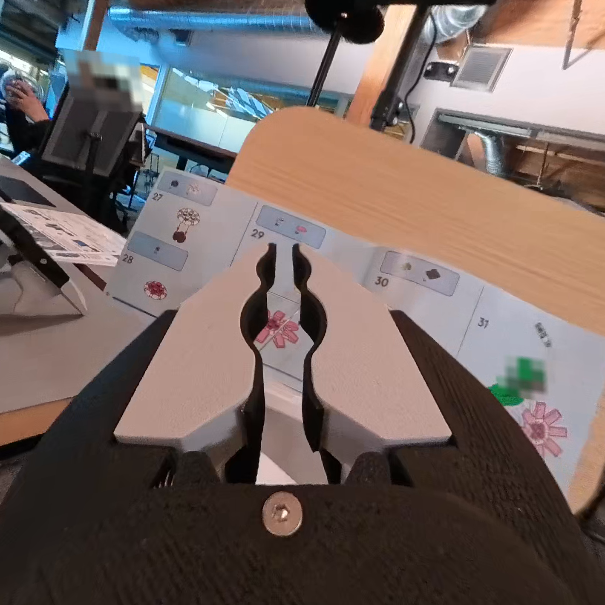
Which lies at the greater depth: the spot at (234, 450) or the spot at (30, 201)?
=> the spot at (30, 201)
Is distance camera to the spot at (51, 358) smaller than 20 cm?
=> no
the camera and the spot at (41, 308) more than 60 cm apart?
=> no
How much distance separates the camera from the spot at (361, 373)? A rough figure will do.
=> 8 cm
